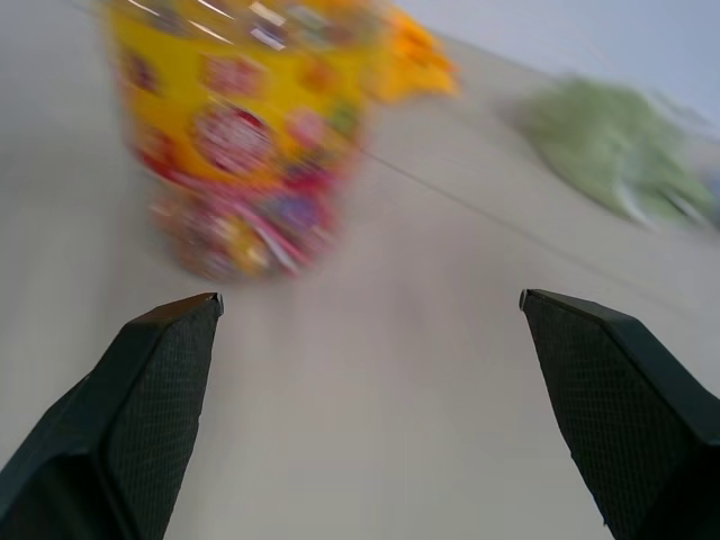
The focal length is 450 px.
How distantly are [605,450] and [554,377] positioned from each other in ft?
0.066

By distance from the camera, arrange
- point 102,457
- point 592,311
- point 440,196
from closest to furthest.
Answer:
point 102,457, point 592,311, point 440,196

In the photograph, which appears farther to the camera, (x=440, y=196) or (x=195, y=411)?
(x=440, y=196)

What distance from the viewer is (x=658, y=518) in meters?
0.061

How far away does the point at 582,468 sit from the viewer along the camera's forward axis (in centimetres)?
7.8

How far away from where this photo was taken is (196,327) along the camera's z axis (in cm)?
8.6

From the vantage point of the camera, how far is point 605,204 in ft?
1.275

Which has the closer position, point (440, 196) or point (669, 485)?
point (669, 485)

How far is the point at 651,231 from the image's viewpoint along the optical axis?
37.1 centimetres

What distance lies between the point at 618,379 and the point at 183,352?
73 millimetres

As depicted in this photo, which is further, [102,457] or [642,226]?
[642,226]

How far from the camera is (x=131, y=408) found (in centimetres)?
6.1

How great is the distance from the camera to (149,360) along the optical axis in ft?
0.219

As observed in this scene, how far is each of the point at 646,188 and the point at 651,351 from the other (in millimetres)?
422

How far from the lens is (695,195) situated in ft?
1.358

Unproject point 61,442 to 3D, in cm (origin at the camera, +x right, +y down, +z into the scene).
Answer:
(-3.7, 2.2, 5.5)

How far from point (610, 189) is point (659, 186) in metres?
0.056

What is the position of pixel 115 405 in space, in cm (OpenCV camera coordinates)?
(-3.2, 1.9, 5.9)

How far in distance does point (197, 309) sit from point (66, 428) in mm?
33

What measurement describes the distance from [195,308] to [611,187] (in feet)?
1.384

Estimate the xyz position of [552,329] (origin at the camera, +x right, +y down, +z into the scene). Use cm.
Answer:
(4.1, 1.3, 9.1)

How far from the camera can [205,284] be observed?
0.258m

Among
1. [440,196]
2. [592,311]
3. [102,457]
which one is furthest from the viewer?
[440,196]
